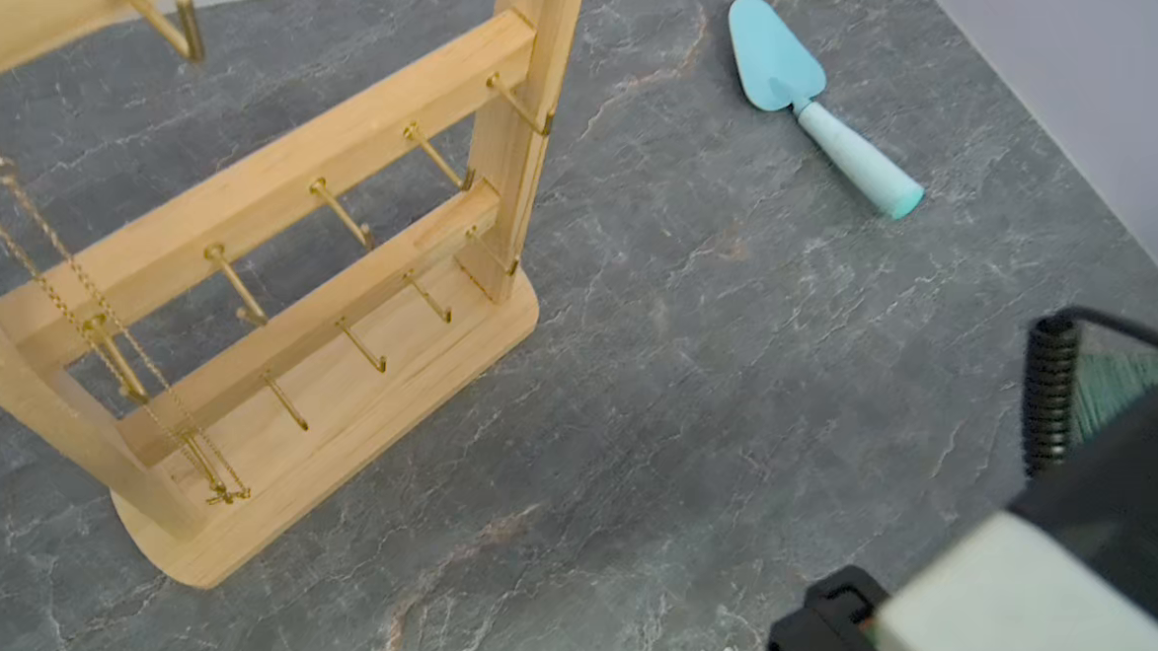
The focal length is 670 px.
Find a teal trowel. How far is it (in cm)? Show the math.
Pixel: (784, 76)
Endpoints: (729, 16), (899, 217)
Span in pixels = sqrt((899 - 729)**2 + (217 - 16)**2) = 263 px
Physical span ~ 19.2 cm
Depth = focal length * physical span / span in pixels = 670 * 19.2 / 263 = 48.9 cm
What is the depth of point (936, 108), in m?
0.533
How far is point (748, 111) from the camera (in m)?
0.505
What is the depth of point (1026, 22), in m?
0.553
